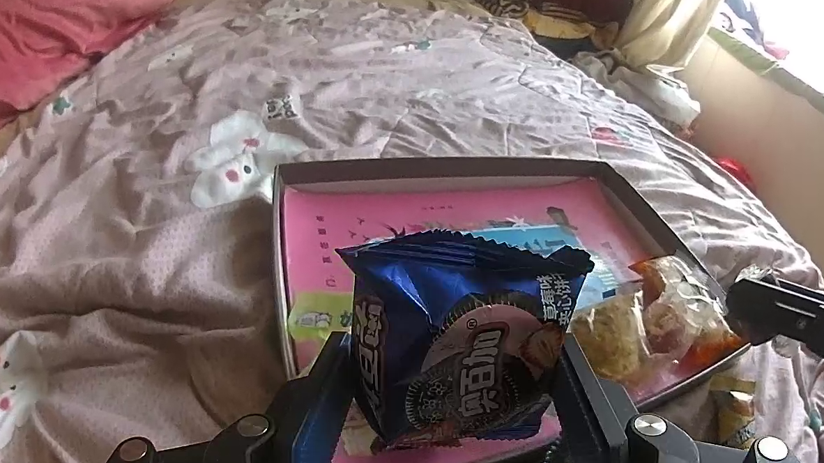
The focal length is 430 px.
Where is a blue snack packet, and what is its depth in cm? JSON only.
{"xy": [459, 321], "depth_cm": 9.1}
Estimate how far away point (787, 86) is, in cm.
128.3
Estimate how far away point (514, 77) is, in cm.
69.0
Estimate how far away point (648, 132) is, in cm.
63.2
